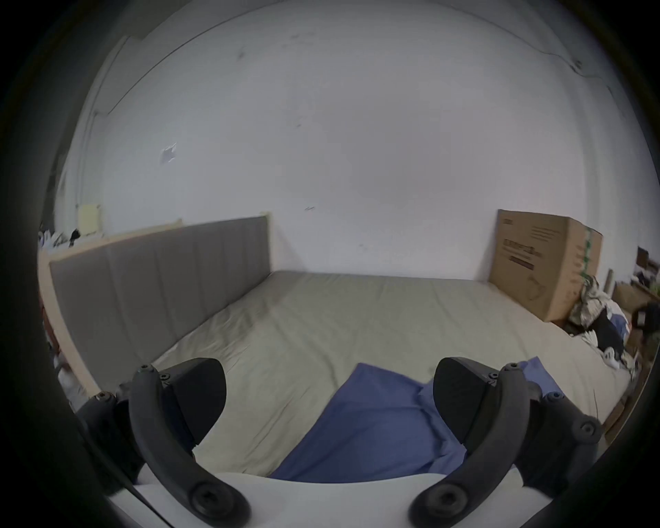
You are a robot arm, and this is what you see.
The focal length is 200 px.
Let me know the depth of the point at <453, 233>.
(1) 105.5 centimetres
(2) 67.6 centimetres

(1) 105.5 centimetres

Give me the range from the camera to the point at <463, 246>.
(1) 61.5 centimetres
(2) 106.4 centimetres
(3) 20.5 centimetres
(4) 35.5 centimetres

(2) 106.4 centimetres

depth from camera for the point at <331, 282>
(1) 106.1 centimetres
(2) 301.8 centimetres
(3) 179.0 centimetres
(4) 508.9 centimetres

(1) 106.1 centimetres

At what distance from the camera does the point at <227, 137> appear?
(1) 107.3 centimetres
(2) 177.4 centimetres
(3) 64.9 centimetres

(1) 107.3 centimetres

